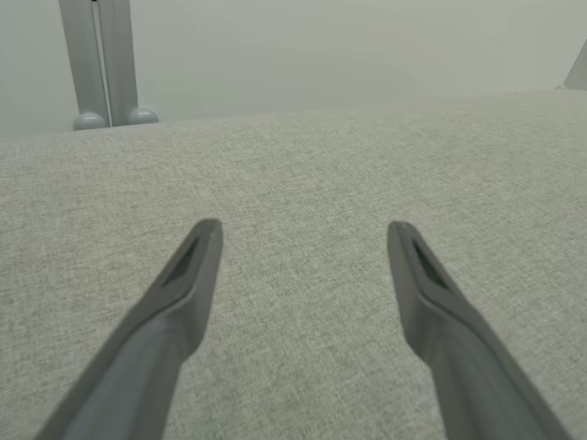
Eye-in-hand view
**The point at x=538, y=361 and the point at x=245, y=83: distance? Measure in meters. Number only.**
0.547

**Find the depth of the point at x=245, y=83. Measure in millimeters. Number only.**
608

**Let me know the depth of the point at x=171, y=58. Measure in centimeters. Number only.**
53.9

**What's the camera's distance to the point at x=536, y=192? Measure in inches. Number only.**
10.0

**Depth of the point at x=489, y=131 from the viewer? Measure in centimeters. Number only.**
33.3

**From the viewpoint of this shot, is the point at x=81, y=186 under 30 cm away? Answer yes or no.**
Yes

